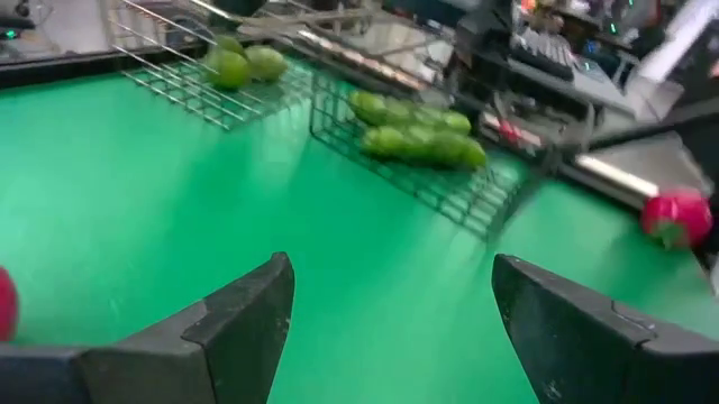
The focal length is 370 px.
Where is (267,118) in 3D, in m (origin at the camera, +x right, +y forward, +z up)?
(-0.116, 0.444, 0.108)

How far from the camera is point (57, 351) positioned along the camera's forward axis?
0.113 feet

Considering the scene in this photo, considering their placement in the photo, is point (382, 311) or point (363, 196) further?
point (363, 196)

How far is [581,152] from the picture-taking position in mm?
509

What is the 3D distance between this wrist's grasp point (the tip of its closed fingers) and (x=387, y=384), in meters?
0.140

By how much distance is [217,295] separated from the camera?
3.02 inches

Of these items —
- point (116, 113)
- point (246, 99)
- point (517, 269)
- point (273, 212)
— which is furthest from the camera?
point (246, 99)

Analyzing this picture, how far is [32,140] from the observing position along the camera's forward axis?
29.9 centimetres

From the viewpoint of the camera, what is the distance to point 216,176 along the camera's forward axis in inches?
12.97

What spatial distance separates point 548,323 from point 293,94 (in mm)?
496

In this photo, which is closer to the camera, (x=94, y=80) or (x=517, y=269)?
(x=517, y=269)

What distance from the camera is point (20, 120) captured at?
0.315 metres

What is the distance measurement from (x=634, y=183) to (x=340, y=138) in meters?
0.456

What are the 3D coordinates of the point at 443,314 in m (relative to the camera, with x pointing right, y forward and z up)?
(0.061, 0.273, -0.082)

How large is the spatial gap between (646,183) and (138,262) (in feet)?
2.209

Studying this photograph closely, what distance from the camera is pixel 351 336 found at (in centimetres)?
23.8

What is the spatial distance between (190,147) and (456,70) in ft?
1.251

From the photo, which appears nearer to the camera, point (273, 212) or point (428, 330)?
point (428, 330)

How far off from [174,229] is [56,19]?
348.7 cm

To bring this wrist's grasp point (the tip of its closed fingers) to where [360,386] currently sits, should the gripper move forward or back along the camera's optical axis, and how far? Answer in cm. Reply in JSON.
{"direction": "forward", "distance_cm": 10.3}

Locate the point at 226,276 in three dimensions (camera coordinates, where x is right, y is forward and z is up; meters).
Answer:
(-0.093, 0.248, -0.048)

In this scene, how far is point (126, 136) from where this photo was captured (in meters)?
0.340

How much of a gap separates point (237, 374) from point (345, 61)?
65.7 cm

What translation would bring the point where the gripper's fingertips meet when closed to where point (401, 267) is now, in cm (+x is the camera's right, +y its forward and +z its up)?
(2.2, 19.3, -3.2)

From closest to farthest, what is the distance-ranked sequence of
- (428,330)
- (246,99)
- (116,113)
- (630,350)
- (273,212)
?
(630,350) → (428,330) → (273,212) → (116,113) → (246,99)

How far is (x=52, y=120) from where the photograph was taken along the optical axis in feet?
1.074

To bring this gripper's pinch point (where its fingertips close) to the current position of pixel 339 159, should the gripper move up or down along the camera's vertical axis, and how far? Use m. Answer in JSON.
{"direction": "up", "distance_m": 0.072}
